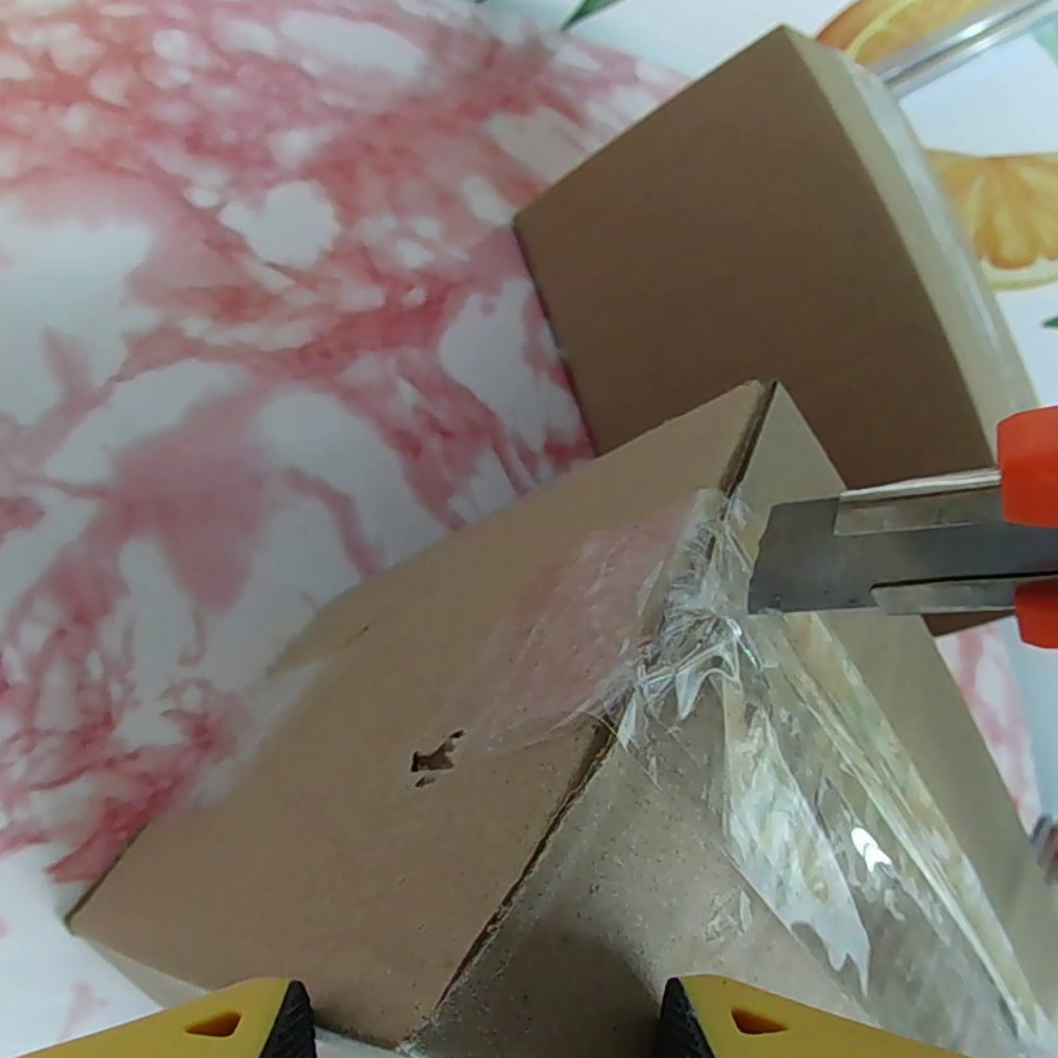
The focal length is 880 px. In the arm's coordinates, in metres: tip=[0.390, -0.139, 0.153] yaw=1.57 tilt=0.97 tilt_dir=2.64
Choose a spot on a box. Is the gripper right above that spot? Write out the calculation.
Box: pixel (546, 782)
Where the gripper would land: (436, 990)
Error right in the picture ~ 0.009 m
Error up in the picture ~ 0.024 m
Picture right, in the arm's axes = (cos(yaw), sin(yaw)) = (cos(1.57), sin(1.57)) = (0.001, 1.000)
Picture up, in the arm's axes = (-sin(yaw), cos(yaw)) = (-1.000, 0.001)
Move = error right * picture right + error up * picture up = 0.009 * (0.001, 1.000) + 0.024 * (-1.000, 0.001) = (-0.024, 0.009) m
Goal = tip + move = (0.390, -0.139) + (-0.024, 0.009) = (0.366, -0.130) m
Distance to move = sqrt((-0.024)**2 + 0.009**2) = 0.026 m
Lined up (within 0.02 m)? 0.026 >= 0.02, so no
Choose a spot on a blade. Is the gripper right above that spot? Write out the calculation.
Blade: pixel (949, 565)
Where the gripper would land: (436, 990)
Error right in the picture ~ 0.039 m
Error up in the picture ~ 0.045 m
Picture right, in the arm's axes = (cos(yaw), sin(yaw)) = (cos(1.57), sin(1.57)) = (0.001, 1.000)
Picture up, in the arm's axes = (-sin(yaw), cos(yaw)) = (-1.000, 0.001)
Move = error right * picture right + error up * picture up = 0.039 * (0.001, 1.000) + 0.045 * (-1.000, 0.001) = (-0.045, 0.039) m
Goal = tip + move = (0.390, -0.139) + (-0.045, 0.039) = (0.345, -0.100) m
Distance to move = sqrt((-0.045)**2 + 0.039**2) = 0.060 m
Lined up (within 0.02 m)? 0.060 >= 0.02, so no
